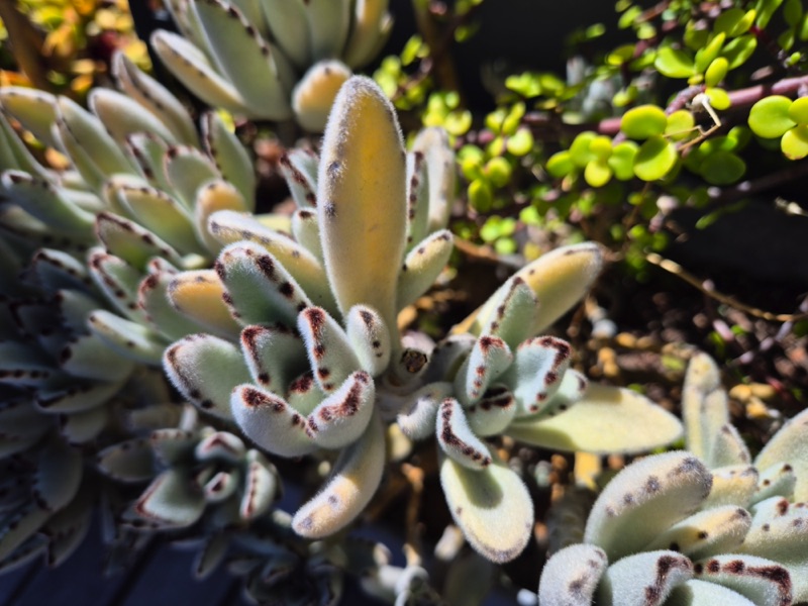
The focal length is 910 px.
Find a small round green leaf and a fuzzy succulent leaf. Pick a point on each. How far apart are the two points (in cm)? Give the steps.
Small round green leaf: pixel (771, 116), depth ≈ 23.0 cm
Fuzzy succulent leaf: pixel (364, 200), depth ≈ 21.0 cm
Offset in the image plane ≈ 10.5 cm
Depth offset = 23.0 - 21.0 = 2.0 cm
Straight-line distance = √(offset in the image plane² + depth offset²) = √(10.5² + 2.0²) = 10.7 cm
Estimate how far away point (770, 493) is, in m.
0.237
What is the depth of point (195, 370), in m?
0.217
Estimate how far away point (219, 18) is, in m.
0.269
